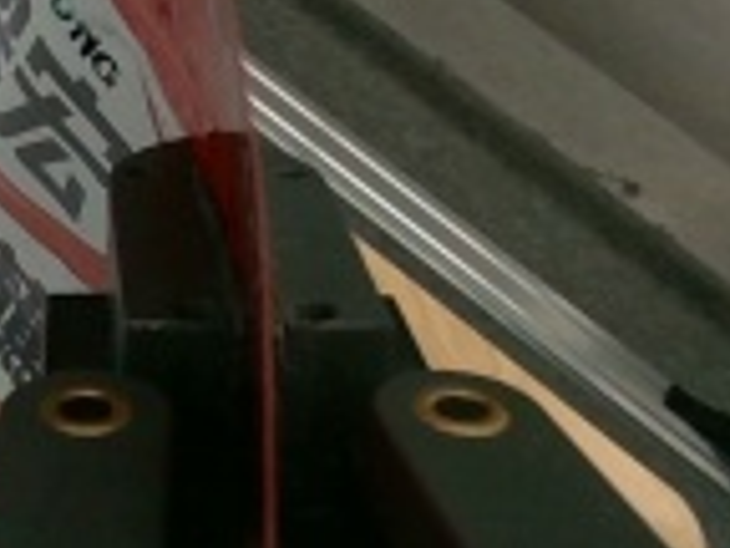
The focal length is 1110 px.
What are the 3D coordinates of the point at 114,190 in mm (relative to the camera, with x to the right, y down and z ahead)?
(-23, -8, 101)

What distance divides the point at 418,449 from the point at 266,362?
0.015 meters

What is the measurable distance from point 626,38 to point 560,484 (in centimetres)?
175.6

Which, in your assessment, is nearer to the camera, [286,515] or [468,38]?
[286,515]

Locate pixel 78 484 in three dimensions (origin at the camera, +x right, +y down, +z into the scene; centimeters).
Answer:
(-1.7, 1.3, 6.5)

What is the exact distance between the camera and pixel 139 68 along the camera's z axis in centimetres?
11.0

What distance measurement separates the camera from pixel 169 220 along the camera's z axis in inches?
3.69

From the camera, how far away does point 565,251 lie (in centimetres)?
146.9

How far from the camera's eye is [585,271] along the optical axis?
146.7 centimetres

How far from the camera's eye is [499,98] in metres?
1.563

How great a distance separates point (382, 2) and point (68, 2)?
149.1 centimetres

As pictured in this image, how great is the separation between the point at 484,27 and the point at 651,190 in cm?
31.5

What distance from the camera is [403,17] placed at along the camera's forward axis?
61.61 inches

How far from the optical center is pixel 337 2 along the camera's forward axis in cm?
152.5

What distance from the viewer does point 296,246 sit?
0.092 m

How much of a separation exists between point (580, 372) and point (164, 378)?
4.330 feet

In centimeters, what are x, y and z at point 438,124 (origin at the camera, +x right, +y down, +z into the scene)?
(9.0, -19.7, 148.6)

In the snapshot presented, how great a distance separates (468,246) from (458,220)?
3.7 cm

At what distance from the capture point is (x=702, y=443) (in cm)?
139.7
